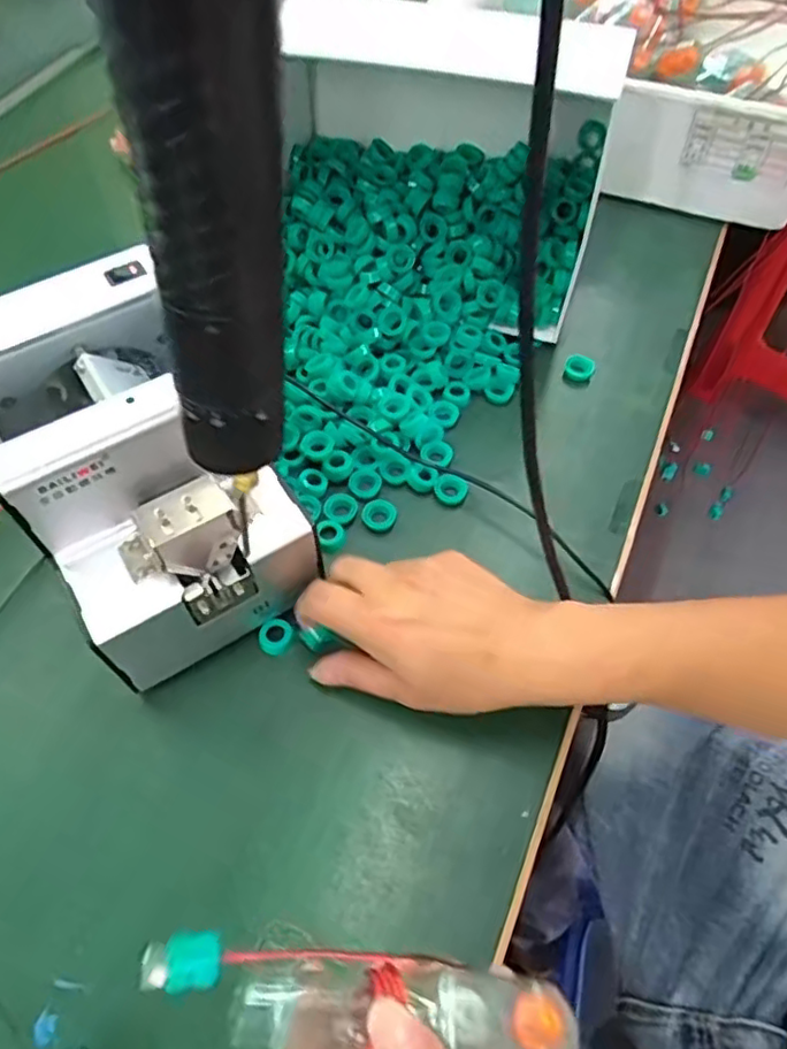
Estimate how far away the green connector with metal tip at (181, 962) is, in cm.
24.9
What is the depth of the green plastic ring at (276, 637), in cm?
41.7
